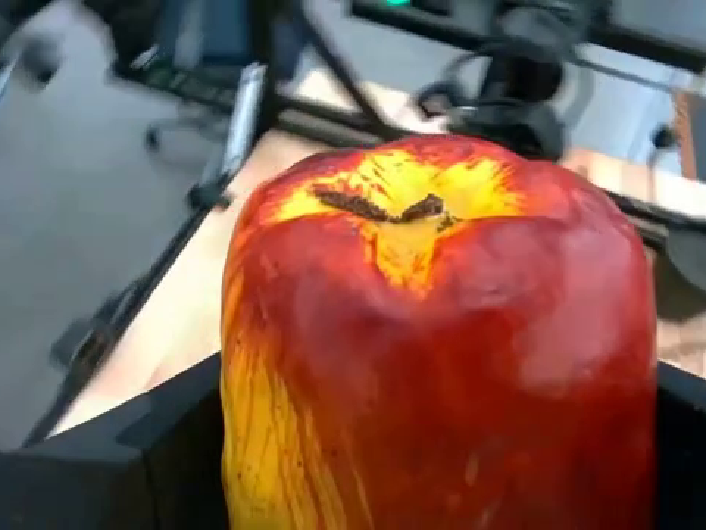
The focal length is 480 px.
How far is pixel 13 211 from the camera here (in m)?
1.62

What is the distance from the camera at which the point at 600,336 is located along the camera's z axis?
0.208 feet

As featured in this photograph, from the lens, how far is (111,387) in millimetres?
523

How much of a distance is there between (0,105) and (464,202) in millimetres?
2345

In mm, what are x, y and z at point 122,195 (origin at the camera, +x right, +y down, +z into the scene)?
(-796, -243, 1699)

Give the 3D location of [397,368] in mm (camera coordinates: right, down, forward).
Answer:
(6, 13, 60)

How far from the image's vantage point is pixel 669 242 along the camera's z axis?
0.57 m

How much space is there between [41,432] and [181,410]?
534mm

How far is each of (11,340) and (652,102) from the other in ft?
9.18

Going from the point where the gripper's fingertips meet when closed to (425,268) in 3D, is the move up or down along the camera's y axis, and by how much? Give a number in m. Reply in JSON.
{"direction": "up", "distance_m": 0.019}

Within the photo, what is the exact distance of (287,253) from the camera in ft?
0.23

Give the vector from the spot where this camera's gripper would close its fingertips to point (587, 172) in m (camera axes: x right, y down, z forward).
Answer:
(0.369, -0.170, 0.649)

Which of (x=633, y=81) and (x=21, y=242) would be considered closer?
(x=21, y=242)

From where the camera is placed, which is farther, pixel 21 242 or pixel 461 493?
pixel 21 242

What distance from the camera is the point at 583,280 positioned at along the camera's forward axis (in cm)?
6.6

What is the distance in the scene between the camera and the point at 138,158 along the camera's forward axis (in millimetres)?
1797

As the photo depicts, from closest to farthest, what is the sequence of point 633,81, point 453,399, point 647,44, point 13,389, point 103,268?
point 453,399 → point 647,44 → point 13,389 → point 103,268 → point 633,81

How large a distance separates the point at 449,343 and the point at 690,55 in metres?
0.96

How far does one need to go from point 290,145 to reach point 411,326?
719 mm

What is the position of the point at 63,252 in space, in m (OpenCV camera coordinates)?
(-0.909, -0.039, 1.551)

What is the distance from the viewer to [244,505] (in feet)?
0.23

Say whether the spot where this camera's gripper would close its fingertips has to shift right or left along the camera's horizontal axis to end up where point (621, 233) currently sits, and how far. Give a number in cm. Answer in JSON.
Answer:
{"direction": "right", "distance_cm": 2.6}

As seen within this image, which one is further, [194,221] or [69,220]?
[69,220]

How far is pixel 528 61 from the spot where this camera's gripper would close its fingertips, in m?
0.46

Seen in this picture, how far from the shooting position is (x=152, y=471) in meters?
0.06

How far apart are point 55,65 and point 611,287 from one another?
74.5 cm

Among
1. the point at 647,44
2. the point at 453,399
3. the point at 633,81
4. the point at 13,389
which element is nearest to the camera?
the point at 453,399
